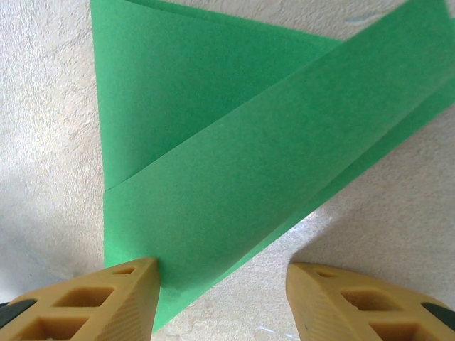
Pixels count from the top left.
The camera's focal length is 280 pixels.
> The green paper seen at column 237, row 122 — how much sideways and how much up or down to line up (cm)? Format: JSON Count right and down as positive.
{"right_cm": 0.2, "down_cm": -5.2}
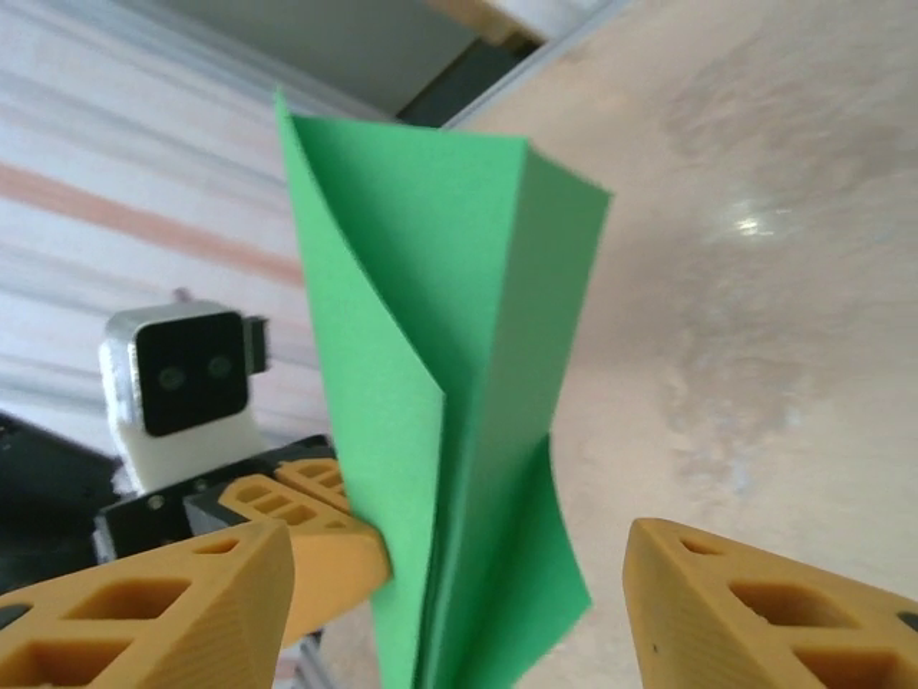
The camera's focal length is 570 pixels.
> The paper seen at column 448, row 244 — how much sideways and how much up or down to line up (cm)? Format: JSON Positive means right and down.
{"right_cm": -0.3, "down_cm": -3.2}
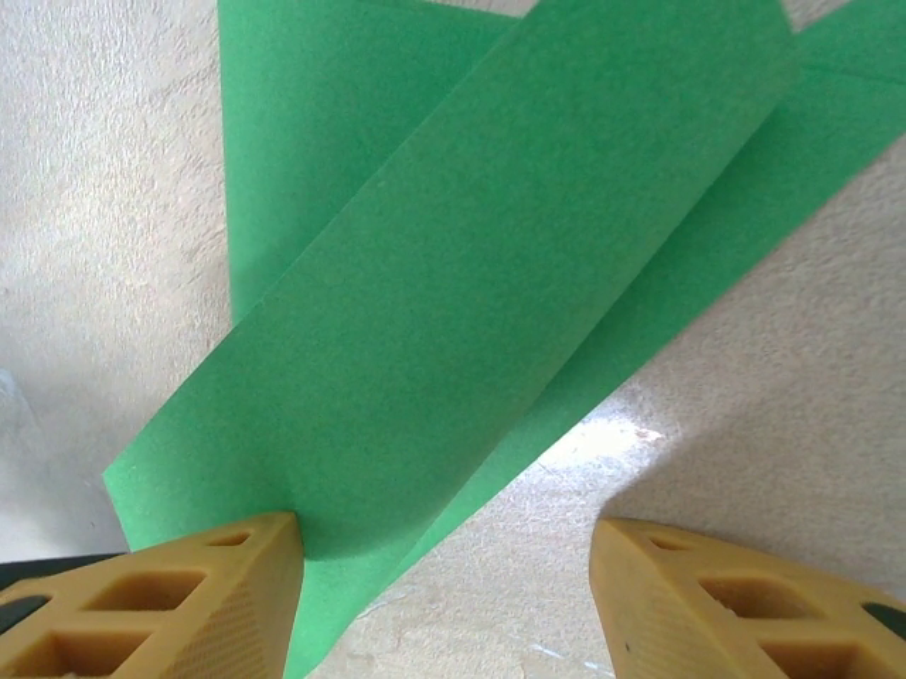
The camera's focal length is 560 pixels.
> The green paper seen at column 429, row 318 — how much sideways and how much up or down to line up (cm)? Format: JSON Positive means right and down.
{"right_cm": -0.3, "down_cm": -4.1}
